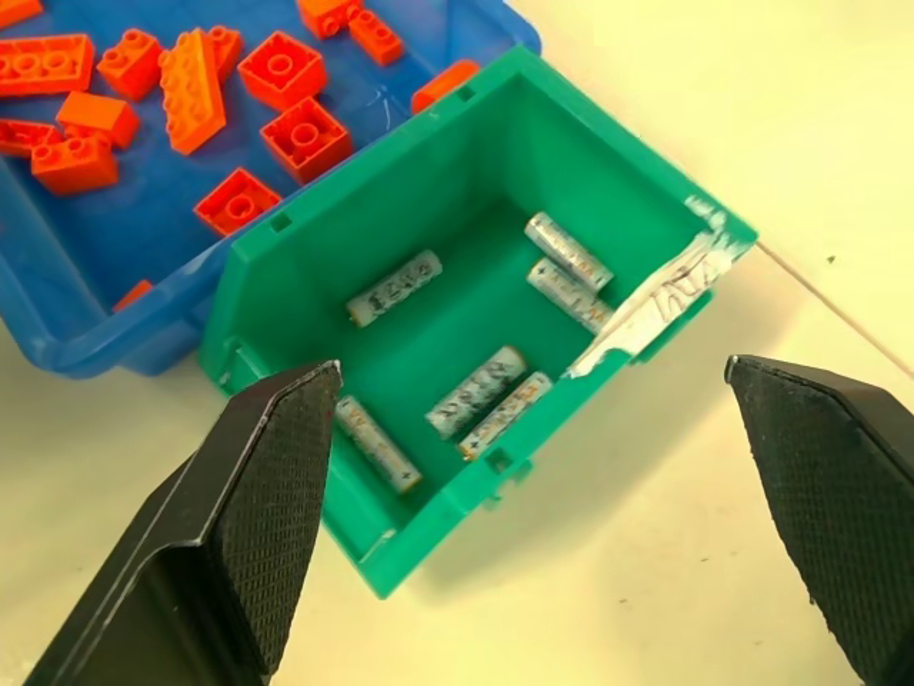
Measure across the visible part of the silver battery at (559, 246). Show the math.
True span ≈ 4.7 cm
Opposite edges: (530, 220), (604, 285)
Apparent span = √((604 - 530)² + (285 - 220)²) = 98 px
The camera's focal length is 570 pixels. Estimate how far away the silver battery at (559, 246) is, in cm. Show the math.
Distance from the camera = focal length · true span / apparent span = 570 · 4.7 / 98 = 27.3 cm
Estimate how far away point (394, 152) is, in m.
0.214
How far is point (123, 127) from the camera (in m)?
0.288
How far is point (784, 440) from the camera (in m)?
0.086
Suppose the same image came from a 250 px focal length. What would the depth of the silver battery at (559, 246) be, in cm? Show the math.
Distance from the camera = focal length · true span / apparent span = 250 · 4.7 / 98 = 12.0 cm
